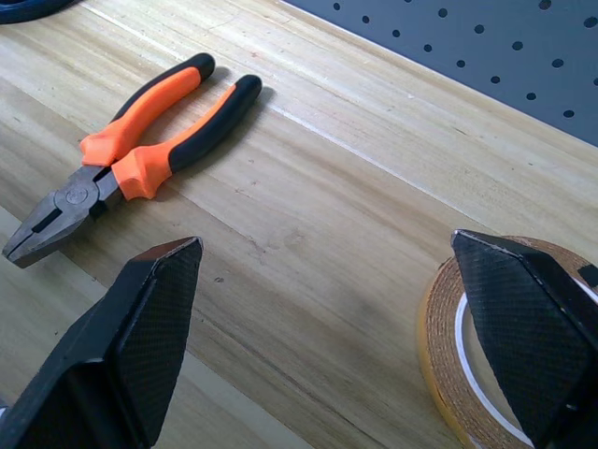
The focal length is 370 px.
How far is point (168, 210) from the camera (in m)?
0.181
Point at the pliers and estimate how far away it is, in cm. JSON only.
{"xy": [119, 170], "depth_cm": 17.7}
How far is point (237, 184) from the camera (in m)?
0.195
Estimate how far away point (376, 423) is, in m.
0.142
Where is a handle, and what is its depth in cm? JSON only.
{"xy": [105, 147], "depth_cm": 18.2}
